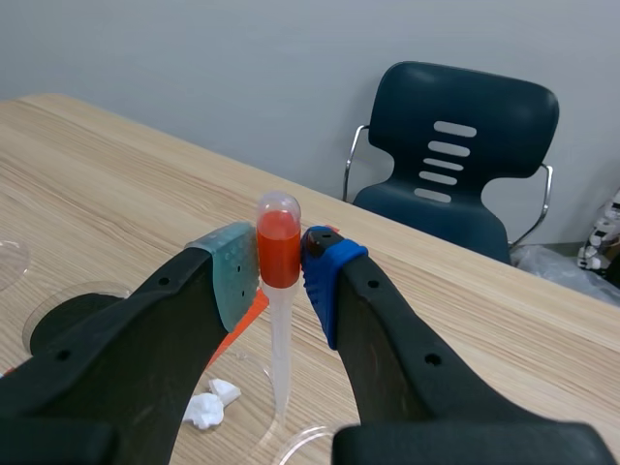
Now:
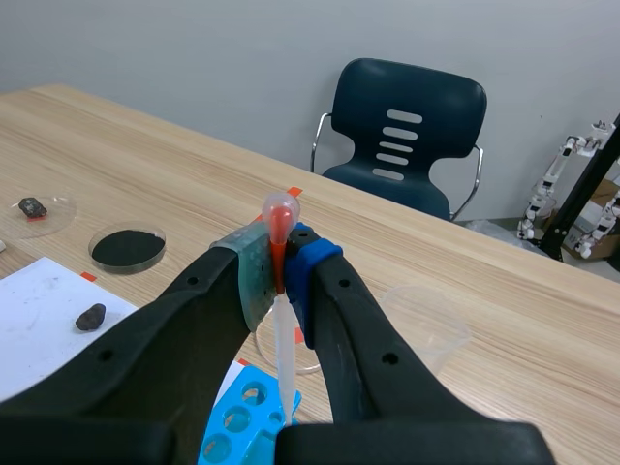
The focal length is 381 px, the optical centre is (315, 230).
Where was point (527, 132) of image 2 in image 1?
[595, 146]
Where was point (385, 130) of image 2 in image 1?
[431, 144]
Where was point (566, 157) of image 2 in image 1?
out of view
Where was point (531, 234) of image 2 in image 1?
[597, 264]
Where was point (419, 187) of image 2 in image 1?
[470, 211]
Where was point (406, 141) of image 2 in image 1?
[456, 158]
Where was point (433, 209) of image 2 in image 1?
[486, 237]
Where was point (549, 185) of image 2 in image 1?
[618, 207]
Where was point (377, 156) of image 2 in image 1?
[420, 174]
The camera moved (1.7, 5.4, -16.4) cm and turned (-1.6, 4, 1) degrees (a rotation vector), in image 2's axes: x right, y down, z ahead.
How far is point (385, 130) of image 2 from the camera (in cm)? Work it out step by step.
Match in image 1: (431, 144)
Lens distortion: small
With the camera's turn undone = (431, 144) rotated by (1.6, -4, -1) degrees = (402, 133)
Shift in x = 402 - 385 = 17 px
Pixels from centre = 402 - 315 = 87 px
Depth = (focal length * move right - pixels from centre * move ahead) / shift = (381 * 1.7 - 87 * (-16.4)) / 17 = (647.7 - (-1426.8)) / 17 = 2074.5 / 17 = 122.0 cm
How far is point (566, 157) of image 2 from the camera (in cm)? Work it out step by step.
Match in image 1: out of view, so can't triangulate
Depth ~ 153.5 cm
